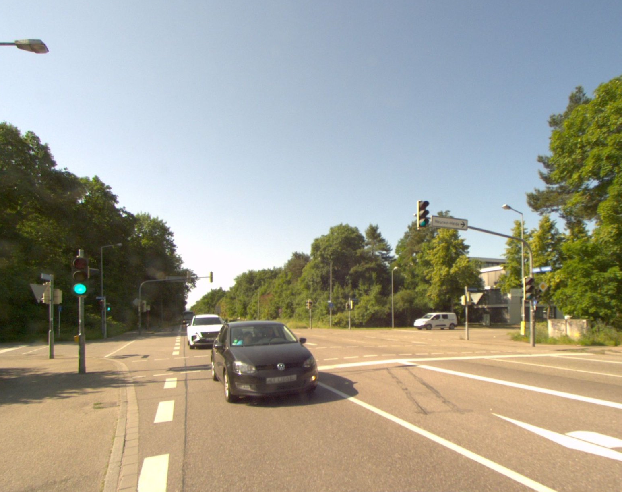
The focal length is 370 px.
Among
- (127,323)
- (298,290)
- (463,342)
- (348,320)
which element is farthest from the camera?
(298,290)

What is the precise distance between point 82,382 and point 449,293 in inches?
1919

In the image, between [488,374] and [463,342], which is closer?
[488,374]

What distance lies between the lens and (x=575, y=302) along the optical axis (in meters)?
20.7

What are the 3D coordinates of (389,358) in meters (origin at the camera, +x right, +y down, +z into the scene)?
(2.78, 3.88, 12.13)

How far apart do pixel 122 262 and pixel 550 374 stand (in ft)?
181

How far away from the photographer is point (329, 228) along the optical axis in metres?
58.3

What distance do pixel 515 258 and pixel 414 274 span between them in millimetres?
13441

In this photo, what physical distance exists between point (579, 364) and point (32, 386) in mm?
15968

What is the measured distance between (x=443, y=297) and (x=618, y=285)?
89.3 feet

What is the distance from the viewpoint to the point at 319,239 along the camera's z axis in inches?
2366

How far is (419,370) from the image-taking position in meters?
9.23

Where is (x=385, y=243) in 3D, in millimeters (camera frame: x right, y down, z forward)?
(11317, -232, 54288)

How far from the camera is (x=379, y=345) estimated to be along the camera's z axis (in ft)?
60.1

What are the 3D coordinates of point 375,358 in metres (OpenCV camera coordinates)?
(2.28, 3.85, 12.08)

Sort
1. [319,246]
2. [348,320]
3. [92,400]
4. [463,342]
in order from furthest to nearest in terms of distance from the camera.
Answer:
[319,246], [348,320], [463,342], [92,400]

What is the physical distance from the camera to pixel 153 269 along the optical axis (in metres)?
64.6

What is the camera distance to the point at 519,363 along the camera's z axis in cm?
1081

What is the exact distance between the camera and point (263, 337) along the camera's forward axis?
755 centimetres

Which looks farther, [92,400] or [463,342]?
[463,342]

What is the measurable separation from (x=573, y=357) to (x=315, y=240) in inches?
2321

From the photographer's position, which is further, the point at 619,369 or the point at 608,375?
the point at 619,369

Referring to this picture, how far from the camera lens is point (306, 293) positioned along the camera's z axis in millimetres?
57973
